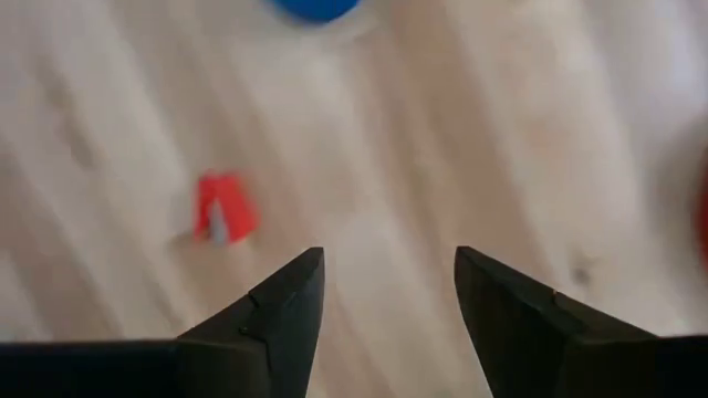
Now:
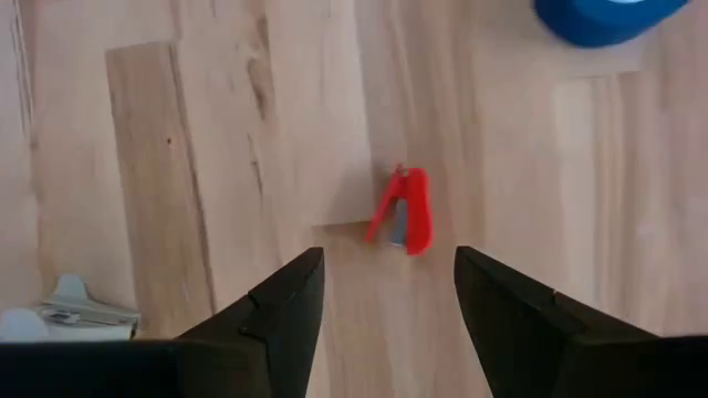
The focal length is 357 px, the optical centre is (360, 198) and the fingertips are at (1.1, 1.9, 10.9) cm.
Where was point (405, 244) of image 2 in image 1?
[233, 234]
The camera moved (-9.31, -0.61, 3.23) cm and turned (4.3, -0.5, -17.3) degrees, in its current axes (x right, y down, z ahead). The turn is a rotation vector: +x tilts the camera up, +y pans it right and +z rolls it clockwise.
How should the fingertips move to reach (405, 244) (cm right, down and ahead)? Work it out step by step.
In image 1: (233, 234)
Lens distortion: small
Without the rotation = (233, 234) rotated by (-4.3, 0.5, 17.3) degrees = (227, 221)
Disparity in x = 227 − 405 = -178 px
Pixels from centre = 227 − 360 = -133 px
Depth = (focal length × move right − pixels from centre × move ahead) ÷ disparity = (357 × (-9.31) − (-133) × 3.23) ÷ (-178) = (-3323.67 − (-429.59)) ÷ (-178) = -2894.08 ÷ (-178) = 16.3 cm
Right of the camera = (x − centre x) × depth ÷ focal length = (405 − 360) × 16.3 ÷ 357 = 2.1 cm
Down from the camera = (y − centre y) × depth ÷ focal length = (244 − 198) × 16.3 ÷ 357 = 2.1 cm
Offset = (right, down, depth) − fingertips = (2.1, 2.1, 16.3) − (1.1, 1.9, 10.9) = (1.0, 0.2, 5.4) cm
If I closed now, would that point be between the fingertips? no
